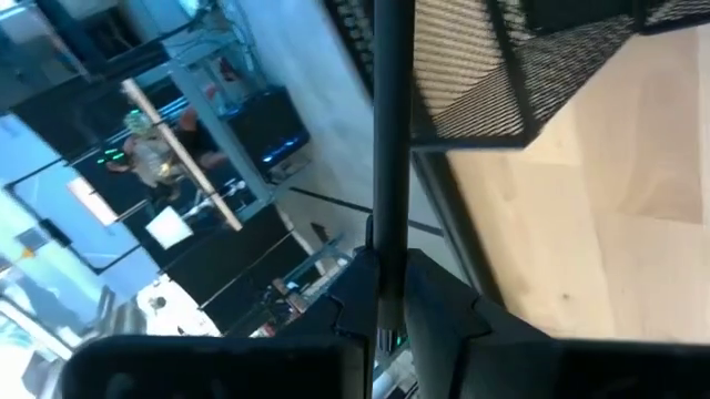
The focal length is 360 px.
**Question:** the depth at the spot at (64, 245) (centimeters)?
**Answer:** 289.9 centimeters

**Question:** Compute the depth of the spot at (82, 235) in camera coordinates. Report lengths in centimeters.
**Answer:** 290.2 centimeters

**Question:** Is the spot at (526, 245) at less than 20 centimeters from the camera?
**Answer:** no

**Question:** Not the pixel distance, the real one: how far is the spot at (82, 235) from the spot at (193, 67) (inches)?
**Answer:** 66.8 inches

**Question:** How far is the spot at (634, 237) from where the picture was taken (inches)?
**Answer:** 7.6 inches

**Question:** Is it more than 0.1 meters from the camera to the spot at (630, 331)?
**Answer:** yes

